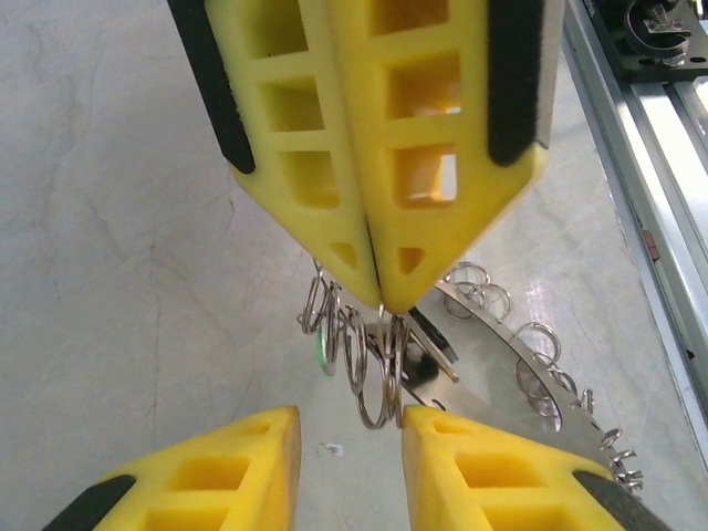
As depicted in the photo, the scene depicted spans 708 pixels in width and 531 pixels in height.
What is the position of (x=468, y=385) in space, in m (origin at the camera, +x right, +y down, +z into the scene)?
(0.058, 0.057, 0.210)

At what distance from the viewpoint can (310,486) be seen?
7.61 inches

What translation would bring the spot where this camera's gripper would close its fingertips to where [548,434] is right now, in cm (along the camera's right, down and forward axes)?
(9.1, 4.1, 10.4)

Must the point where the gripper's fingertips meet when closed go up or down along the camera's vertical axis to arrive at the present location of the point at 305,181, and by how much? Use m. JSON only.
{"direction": "up", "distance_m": 0.050}

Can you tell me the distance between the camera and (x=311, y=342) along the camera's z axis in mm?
227

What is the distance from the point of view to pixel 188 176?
0.289 m

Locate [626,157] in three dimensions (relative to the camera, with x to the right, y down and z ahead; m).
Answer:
(0.180, -0.070, 0.277)

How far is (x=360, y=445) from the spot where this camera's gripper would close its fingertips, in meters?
0.118

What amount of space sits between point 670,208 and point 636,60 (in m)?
0.125

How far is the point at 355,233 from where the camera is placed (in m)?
0.073

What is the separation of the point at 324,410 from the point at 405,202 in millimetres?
163

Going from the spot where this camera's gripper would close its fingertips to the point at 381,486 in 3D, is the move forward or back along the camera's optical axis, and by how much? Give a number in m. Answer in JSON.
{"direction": "forward", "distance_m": 0.099}

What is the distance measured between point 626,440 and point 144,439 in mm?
224

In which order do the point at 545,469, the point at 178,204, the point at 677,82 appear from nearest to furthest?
the point at 545,469, the point at 178,204, the point at 677,82

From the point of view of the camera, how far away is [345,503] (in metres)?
0.189

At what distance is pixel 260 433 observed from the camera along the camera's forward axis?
79 mm

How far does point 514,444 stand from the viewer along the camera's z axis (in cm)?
7.2

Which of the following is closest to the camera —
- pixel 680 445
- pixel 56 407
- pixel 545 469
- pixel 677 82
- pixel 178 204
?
pixel 545 469

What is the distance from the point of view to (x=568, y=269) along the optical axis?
0.786 ft

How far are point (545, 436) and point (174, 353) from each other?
18.7 centimetres

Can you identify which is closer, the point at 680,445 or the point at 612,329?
the point at 680,445

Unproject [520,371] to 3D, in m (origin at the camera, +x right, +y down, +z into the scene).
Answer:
(0.085, 0.051, 0.213)

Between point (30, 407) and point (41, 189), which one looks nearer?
point (30, 407)

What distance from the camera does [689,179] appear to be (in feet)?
0.871

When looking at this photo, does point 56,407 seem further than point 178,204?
No

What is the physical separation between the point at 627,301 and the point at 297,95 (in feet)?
0.749

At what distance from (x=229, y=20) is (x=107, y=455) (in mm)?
213
